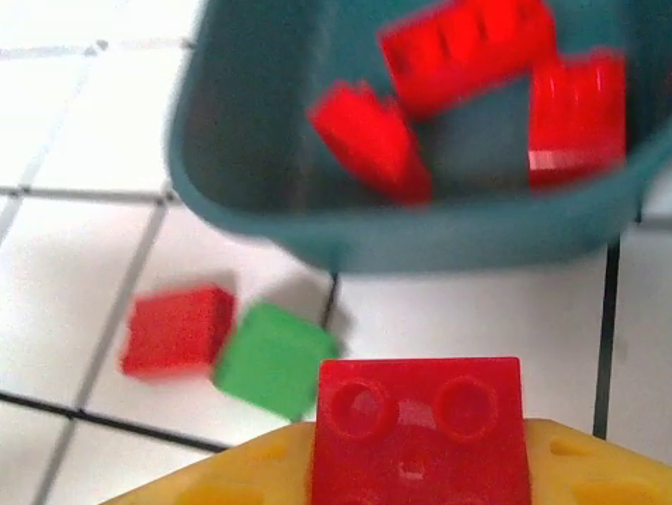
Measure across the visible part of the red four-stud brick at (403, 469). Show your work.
Physical span ~ 3.0 cm
Endpoints: (312, 469), (527, 469)
Apparent span = 527 - 312 = 215 px
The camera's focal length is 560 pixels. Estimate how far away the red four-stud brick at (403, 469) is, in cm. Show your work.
Depth = focal length * physical span / apparent span = 560 * 3.0 / 215 = 7.8 cm
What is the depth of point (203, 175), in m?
0.18
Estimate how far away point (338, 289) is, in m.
0.21
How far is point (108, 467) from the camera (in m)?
0.21
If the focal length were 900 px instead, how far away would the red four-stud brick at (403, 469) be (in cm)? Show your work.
Depth = focal length * physical span / apparent span = 900 * 3.0 / 215 = 12.6 cm
